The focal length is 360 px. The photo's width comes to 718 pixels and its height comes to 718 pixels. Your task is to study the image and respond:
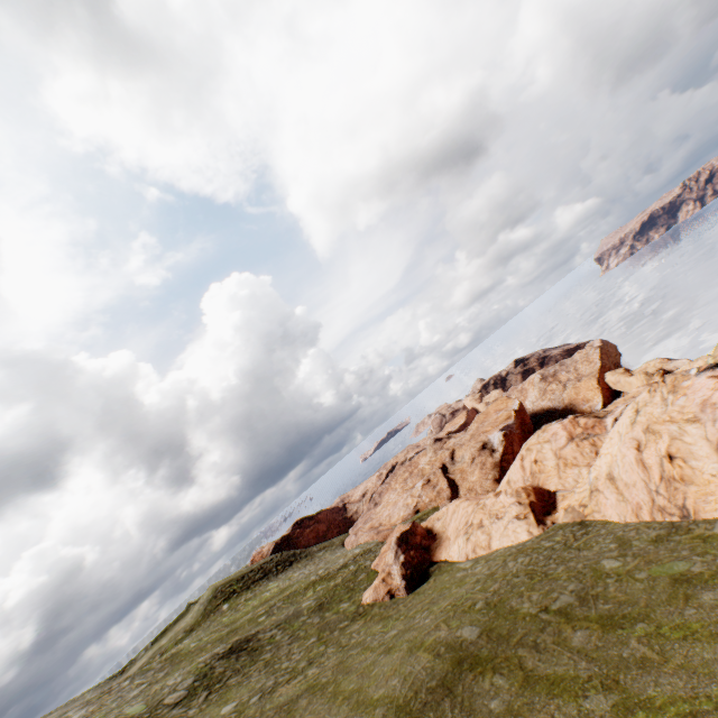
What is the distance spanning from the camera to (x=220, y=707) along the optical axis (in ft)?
65.9

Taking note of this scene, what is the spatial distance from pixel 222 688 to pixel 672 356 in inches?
3044

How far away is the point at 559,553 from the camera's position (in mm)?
19391

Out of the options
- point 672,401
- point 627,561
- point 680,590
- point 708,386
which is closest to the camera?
point 680,590

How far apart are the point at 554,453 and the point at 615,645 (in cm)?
2231

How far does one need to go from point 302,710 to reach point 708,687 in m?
15.6

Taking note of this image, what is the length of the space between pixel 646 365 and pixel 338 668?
61.5 m

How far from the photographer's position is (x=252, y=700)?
19578mm

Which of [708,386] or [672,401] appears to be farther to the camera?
[672,401]

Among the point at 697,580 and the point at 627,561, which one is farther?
the point at 627,561

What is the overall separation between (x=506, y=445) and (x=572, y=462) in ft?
59.3

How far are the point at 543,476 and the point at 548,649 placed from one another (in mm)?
21089

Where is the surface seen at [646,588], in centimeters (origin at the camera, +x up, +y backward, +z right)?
(-867, -1356, 1087)

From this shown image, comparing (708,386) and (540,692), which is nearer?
(540,692)

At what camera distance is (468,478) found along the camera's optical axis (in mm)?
50656

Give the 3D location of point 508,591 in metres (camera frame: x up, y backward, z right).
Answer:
(-11.34, -17.48, 7.29)

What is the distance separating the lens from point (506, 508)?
1081 inches

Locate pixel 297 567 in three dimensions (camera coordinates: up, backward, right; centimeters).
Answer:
(-3214, -5544, -944)

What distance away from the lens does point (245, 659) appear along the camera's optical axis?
2566cm

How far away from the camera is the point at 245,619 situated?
38.8m

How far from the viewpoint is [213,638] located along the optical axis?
3709 cm

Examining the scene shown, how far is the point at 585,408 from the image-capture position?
202 ft

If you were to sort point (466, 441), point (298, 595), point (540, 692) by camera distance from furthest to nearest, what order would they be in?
point (466, 441), point (298, 595), point (540, 692)
